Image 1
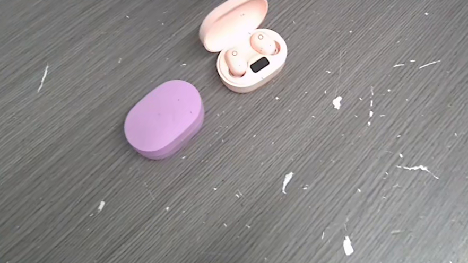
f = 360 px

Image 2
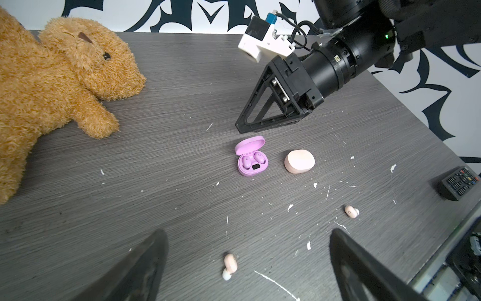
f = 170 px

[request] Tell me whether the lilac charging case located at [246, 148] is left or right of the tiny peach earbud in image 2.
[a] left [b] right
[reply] [a]
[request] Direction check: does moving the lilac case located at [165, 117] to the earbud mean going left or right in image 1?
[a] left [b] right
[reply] [b]
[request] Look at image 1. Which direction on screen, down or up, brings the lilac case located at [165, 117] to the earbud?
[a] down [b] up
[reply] [b]
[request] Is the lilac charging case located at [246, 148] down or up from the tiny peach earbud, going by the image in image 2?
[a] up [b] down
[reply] [a]
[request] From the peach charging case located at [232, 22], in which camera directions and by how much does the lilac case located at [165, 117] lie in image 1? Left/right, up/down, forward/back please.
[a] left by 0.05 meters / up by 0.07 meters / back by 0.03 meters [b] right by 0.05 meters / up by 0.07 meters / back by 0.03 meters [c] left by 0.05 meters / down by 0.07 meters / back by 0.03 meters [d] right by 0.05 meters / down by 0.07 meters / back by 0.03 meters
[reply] [c]
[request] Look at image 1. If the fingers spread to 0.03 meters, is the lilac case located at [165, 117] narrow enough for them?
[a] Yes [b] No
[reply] [b]
